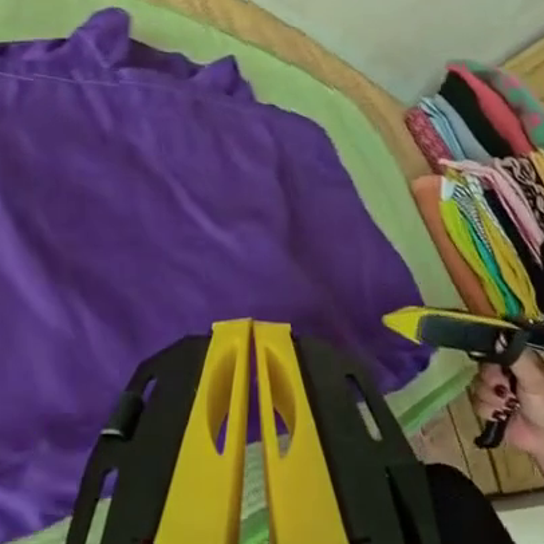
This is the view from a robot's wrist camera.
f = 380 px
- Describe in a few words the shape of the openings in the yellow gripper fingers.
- elongated, curved ovals
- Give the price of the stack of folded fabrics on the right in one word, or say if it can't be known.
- unknown
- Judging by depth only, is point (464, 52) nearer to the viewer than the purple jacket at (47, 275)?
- no
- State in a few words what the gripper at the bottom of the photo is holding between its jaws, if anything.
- nothing, its jaws are empty
